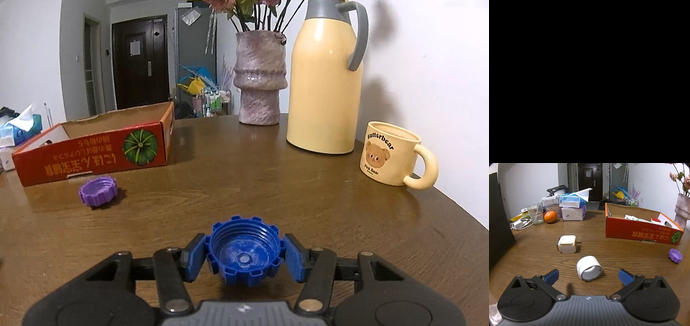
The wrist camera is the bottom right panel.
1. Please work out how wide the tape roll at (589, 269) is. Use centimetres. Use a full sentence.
The tape roll at (589, 269) is approximately 4.3 cm in width.
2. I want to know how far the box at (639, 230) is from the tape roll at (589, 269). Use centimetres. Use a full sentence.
Measured in 3D, the distance from the box at (639, 230) to the tape roll at (589, 269) is 20.9 cm.
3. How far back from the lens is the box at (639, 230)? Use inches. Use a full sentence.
In camera coordinates, the box at (639, 230) has a depth of 10.4 in.
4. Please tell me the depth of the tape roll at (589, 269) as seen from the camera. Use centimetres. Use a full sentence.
Seen from the camera, the tape roll at (589, 269) lies at a depth of 16.6 cm.
